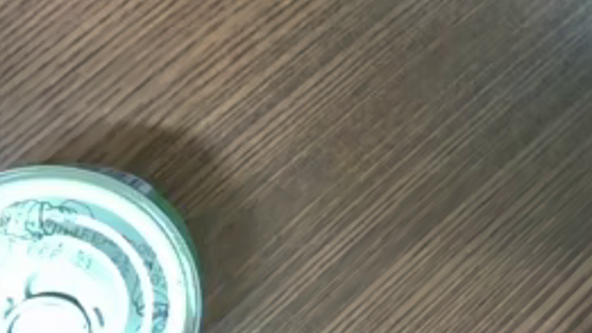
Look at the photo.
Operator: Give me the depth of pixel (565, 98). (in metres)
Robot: 0.246 metres
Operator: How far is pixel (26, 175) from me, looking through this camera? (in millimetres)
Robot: 206 millimetres
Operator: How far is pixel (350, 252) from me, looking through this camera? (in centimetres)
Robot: 24.2 centimetres
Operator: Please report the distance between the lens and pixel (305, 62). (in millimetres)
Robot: 237 millimetres
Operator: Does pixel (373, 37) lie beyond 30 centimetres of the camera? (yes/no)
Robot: no
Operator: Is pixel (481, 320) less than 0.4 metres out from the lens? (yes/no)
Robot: yes
